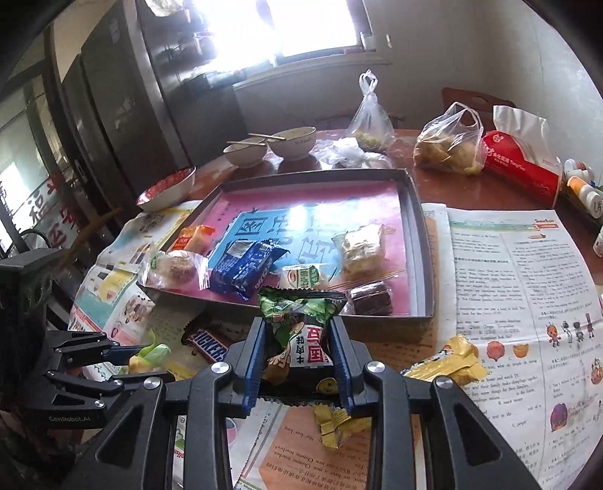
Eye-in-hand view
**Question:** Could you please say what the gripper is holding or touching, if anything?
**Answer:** The gripper is holding a shiny, mostly black and green snack packet.

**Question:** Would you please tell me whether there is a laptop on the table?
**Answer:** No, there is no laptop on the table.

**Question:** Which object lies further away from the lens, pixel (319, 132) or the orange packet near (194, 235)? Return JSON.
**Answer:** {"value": "pixel (319, 132)"}

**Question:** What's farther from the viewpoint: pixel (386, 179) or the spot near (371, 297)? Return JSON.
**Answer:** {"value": "pixel (386, 179)"}

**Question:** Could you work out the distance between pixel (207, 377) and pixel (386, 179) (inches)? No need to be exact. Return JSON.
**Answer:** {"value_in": 12}

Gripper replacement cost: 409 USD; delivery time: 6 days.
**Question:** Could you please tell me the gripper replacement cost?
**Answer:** 409 USD

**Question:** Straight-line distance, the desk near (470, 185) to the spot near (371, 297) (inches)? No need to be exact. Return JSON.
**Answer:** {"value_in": 12}

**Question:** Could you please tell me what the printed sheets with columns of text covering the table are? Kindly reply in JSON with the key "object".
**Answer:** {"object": "newspaper"}

